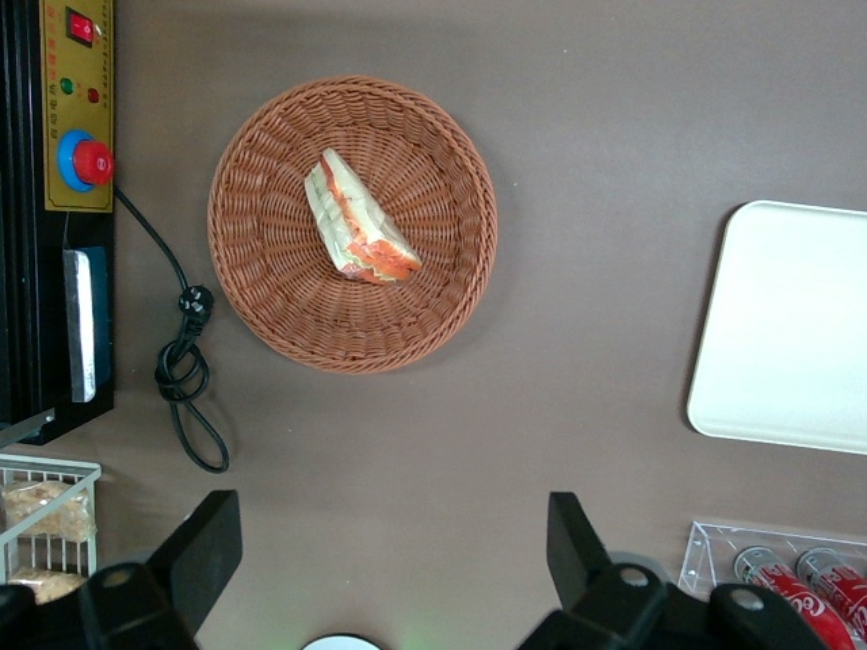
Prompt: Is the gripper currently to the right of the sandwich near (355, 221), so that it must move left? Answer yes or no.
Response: yes

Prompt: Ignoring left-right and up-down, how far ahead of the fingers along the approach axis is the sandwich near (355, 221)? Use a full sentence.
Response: The axial distance from the jaws to the sandwich near (355, 221) is 32.1cm.

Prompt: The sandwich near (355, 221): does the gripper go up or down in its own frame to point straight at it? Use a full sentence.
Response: To aim directly at the sandwich near (355, 221), the end effector must shift, in its own frame, up.

